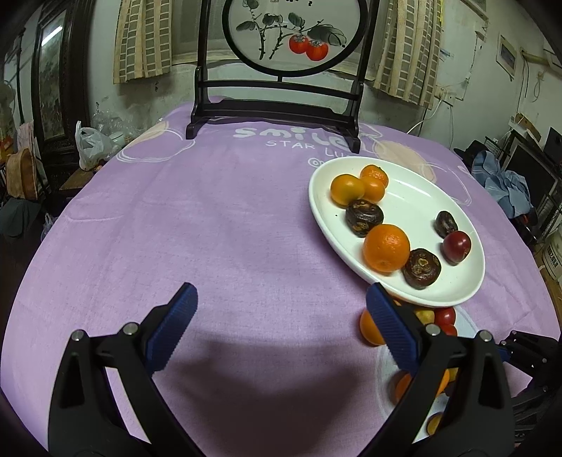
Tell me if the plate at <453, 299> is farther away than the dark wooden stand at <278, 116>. nope
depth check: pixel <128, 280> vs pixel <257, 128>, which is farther pixel <257, 128>
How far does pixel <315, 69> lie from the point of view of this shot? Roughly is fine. 340 mm
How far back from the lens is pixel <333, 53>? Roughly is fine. 307 mm
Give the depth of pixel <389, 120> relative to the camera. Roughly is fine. 973 mm
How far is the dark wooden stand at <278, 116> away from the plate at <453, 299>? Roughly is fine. 453 mm
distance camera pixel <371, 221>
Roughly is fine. 214 mm
